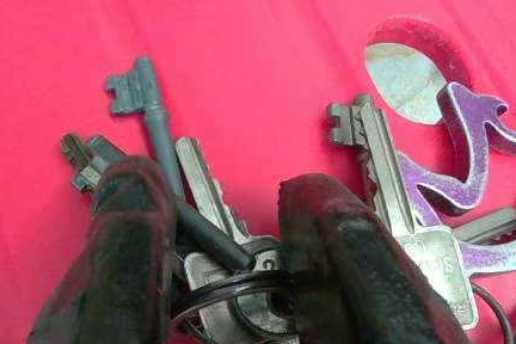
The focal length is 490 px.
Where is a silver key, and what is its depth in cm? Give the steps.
Pixel: (361, 128)
Edges: (345, 106), (476, 320)
Size in pixels = sqrt((476 - 345)^2 + (320 - 106)^2) = 251 px
Real size ≈ 5.9 cm
Distance = focal length * real size / size in pixels = 490 * 5.9 / 251 = 11.5 cm
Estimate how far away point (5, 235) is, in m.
0.11
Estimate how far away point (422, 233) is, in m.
0.10
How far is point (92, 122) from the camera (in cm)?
12.3
